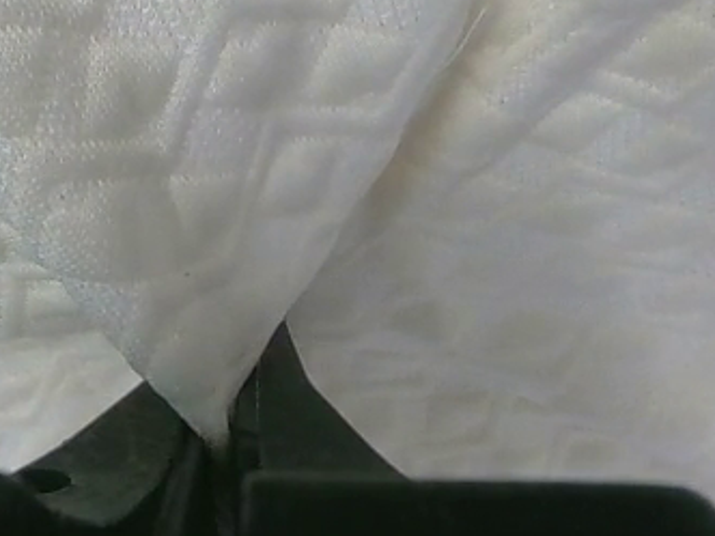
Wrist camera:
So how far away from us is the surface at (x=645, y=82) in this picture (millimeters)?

I'd say 151 millimeters.

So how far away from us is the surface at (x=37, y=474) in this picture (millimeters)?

I'd say 74 millimeters.

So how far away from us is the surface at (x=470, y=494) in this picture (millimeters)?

I'd say 35 millimeters.

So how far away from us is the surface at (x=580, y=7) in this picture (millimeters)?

I'd say 143 millimeters.

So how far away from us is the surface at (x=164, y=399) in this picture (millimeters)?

I'd say 98 millimeters.

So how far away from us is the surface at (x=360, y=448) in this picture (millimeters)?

I'd say 87 millimeters.

